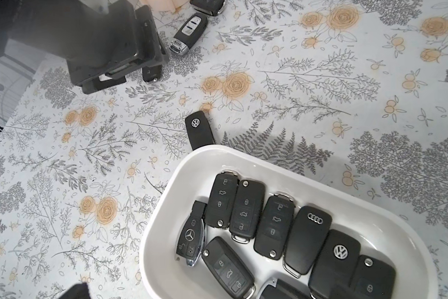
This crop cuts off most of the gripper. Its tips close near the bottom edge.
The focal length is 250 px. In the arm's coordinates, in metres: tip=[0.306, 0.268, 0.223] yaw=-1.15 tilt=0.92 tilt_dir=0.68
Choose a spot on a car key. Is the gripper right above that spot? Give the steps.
Car key: at (229, 271)
Where the gripper would land: (268, 283)
Offset right in the picture: about -0.041 m
Offset up in the picture: about 0.012 m
Picture right, in the arm's axes = (cos(yaw), sin(yaw)) = (cos(-1.15), sin(-1.15)) = (0.408, -0.913)
Picture up, in the arm's axes = (-sin(yaw), cos(yaw)) = (0.913, 0.408)
Move = offset right * picture right + offset up * picture up = -0.041 * (0.408, -0.913) + 0.012 * (0.913, 0.408) = (-0.006, 0.042) m
New position = tip + move = (0.306, 0.268) + (-0.006, 0.042) = (0.300, 0.310) m
Length of the move = sqrt((-0.006)^2 + 0.042^2) = 0.042 m
Lined up (within 0.02 m)? 0.042 >= 0.02, so no
